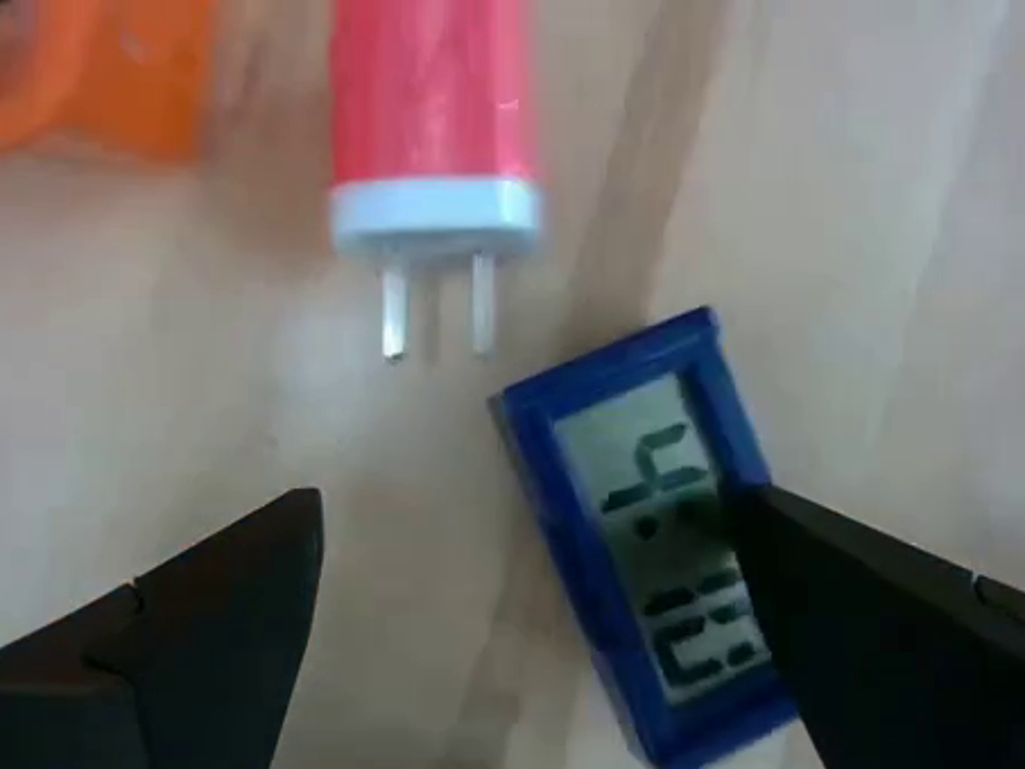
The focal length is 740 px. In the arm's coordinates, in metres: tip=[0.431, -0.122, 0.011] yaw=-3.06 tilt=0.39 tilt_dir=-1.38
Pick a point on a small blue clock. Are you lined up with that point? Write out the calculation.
Small blue clock: pixel (684, 537)
Where the gripper would land: (549, 522)
Offset right in the picture: about 0.021 m
Offset up in the picture: about -0.003 m
Picture right, in the arm's axes = (cos(yaw), sin(yaw)) = (cos(-3.06), sin(-3.06)) = (-0.997, -0.082)
Picture up, in the arm's axes = (-sin(yaw), cos(yaw)) = (0.082, -0.997)
Move = offset right * picture right + offset up * picture up = 0.021 * (-0.997, -0.082) + (-0.003) * (0.082, -0.997) = (-0.021, 0.001) m
New position = tip + move = (0.431, -0.122) + (-0.021, 0.001) = (0.410, -0.121) m
Length of the move = sqrt((-0.021)^2 + 0.001^2) = 0.021 m
Lined up (within 0.02 m)? 0.021 >= 0.02, so no
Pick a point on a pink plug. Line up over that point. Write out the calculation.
Pink plug: pixel (433, 132)
Where the gripper would land: (549, 522)
Offset right in the picture: about -0.017 m
Offset up in the picture: about 0.056 m
Picture right, in the arm's axes = (cos(yaw), sin(yaw)) = (cos(-3.06), sin(-3.06)) = (-0.997, -0.082)
Picture up, in the arm's axes = (-sin(yaw), cos(yaw)) = (0.082, -0.997)
Move = offset right * picture right + offset up * picture up = -0.017 * (-0.997, -0.082) + 0.056 * (0.082, -0.997) = (0.022, -0.054) m
New position = tip + move = (0.431, -0.122) + (0.022, -0.054) = (0.453, -0.176) m
Length of the move = sqrt(0.022^2 + (-0.054)^2) = 0.058 m
Already lined up (within 0.02 m)? 0.058 >= 0.02, so no
